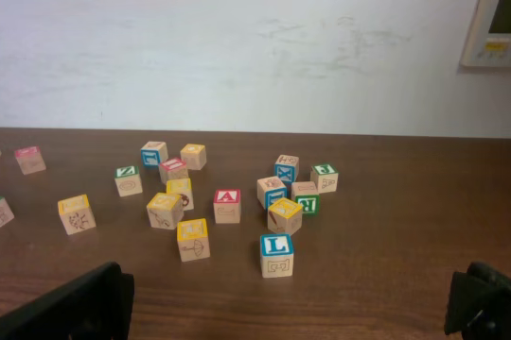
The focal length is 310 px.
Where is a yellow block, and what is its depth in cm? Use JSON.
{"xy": [192, 229], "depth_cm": 32.2}
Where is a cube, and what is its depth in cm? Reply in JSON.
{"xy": [76, 215], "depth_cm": 35.5}
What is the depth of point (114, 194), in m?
0.433
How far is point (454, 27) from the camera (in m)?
0.538
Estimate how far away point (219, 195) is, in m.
0.375
